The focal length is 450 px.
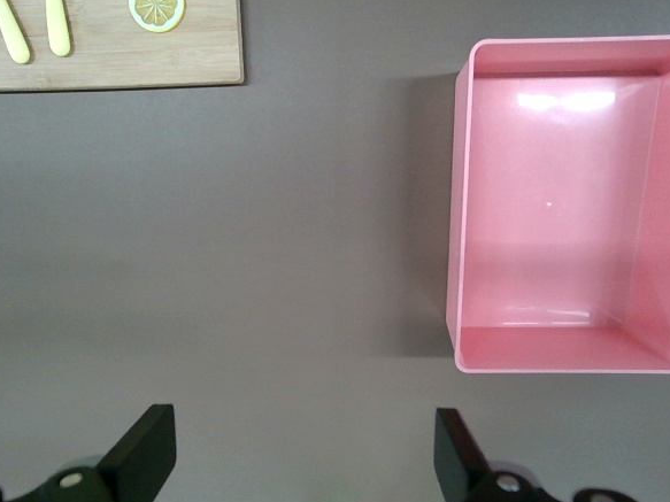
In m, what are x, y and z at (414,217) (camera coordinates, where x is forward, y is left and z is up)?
(0.531, -0.095, 0.040)

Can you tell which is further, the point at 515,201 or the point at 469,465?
the point at 515,201

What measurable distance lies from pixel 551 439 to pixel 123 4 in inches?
29.04

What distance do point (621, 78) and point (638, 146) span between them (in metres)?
0.08

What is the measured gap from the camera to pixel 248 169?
52.9 cm

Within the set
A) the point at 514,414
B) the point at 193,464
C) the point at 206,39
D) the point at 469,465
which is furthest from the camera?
the point at 193,464

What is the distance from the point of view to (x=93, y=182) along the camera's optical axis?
1.771 feet

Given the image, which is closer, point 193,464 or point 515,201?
point 515,201

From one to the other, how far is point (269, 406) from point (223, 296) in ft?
0.52

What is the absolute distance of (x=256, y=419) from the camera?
59.4cm

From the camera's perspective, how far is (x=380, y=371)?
22.52 inches

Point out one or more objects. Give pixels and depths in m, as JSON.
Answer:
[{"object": "bin", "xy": [461, 207], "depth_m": 0.432}]

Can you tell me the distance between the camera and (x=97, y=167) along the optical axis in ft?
1.76

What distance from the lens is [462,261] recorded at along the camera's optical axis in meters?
0.44

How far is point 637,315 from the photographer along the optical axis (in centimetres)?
52.4

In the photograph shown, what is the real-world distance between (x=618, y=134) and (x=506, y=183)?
13.4cm

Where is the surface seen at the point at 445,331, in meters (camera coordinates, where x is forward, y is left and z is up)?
(0.557, -0.139, -0.101)

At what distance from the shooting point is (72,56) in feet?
1.63
